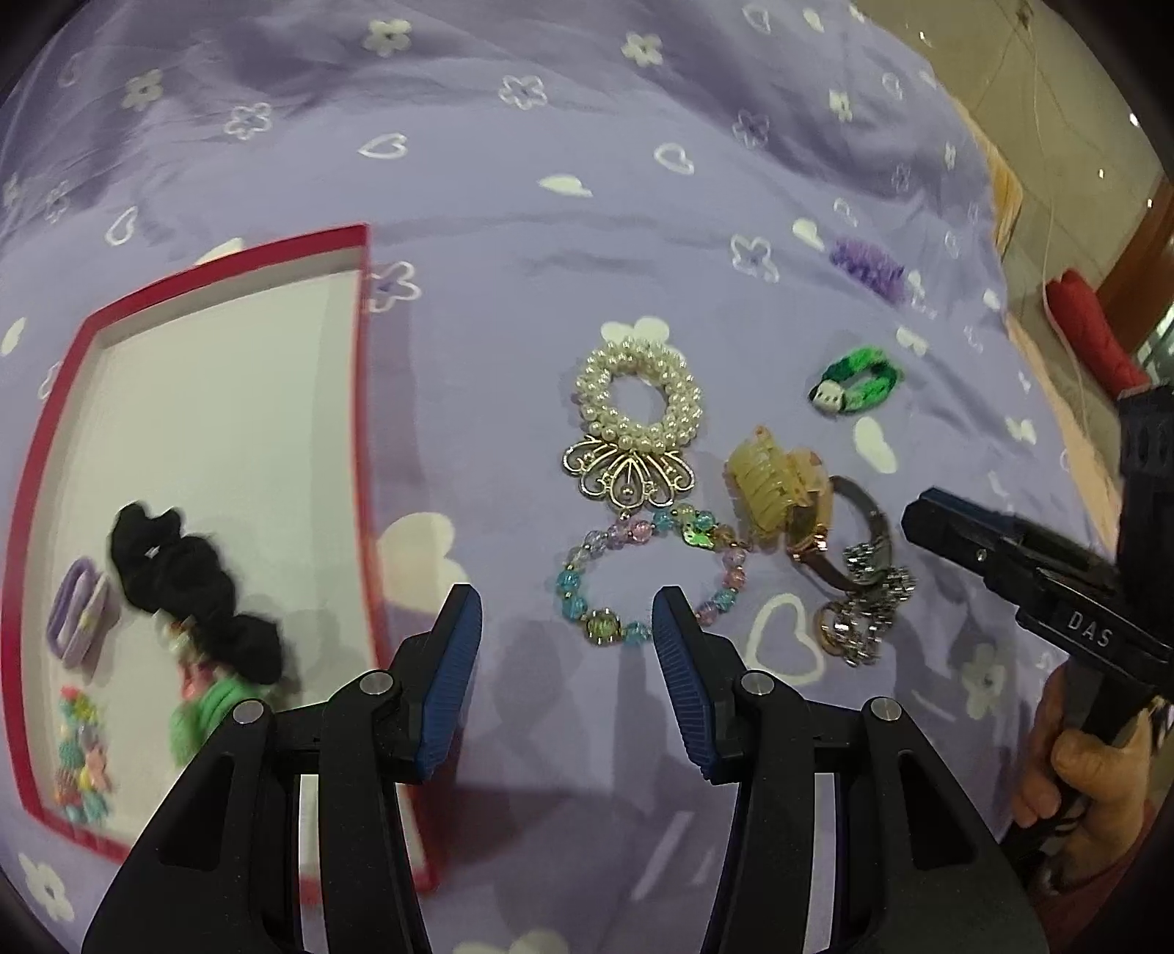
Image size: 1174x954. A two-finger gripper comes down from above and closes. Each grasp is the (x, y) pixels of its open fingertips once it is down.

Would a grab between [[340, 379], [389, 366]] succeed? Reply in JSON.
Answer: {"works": true}

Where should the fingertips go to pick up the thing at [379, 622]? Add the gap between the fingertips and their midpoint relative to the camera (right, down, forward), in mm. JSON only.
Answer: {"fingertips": [[335, 415], [395, 404]], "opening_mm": 25, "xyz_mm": [-81, -30, 168]}

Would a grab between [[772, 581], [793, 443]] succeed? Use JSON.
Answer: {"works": true}

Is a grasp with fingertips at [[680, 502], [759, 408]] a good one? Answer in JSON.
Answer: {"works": false, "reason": "slips"}

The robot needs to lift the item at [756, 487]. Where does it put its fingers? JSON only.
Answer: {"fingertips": [[707, 451], [840, 544]]}

